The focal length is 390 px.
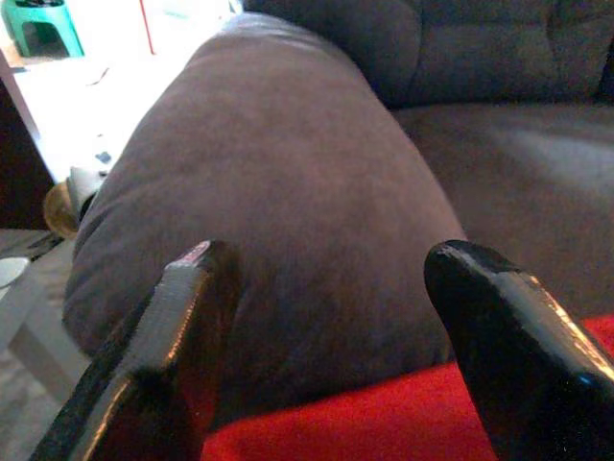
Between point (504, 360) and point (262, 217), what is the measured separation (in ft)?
0.46

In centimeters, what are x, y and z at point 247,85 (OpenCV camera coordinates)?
(-4.9, -11.2, 30.6)

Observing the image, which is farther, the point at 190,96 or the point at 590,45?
the point at 590,45

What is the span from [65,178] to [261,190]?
0.88m

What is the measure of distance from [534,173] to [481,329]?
44.6cm

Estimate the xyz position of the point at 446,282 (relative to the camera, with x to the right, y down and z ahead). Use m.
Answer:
(0.033, 0.014, 0.094)

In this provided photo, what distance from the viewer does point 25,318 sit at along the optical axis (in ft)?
1.59

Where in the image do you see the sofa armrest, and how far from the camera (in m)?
(287,193), 0.205 m

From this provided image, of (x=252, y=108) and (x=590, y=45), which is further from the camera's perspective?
(x=590, y=45)

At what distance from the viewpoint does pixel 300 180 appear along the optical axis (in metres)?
0.21

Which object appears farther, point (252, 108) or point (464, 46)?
point (464, 46)

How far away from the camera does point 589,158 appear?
47.4 cm

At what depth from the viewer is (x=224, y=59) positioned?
1.243 ft

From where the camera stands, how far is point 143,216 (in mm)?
196

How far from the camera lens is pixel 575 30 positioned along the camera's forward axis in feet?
2.13

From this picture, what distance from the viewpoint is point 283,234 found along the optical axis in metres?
0.19

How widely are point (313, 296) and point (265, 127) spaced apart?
12.3 centimetres

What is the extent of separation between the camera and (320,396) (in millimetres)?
194
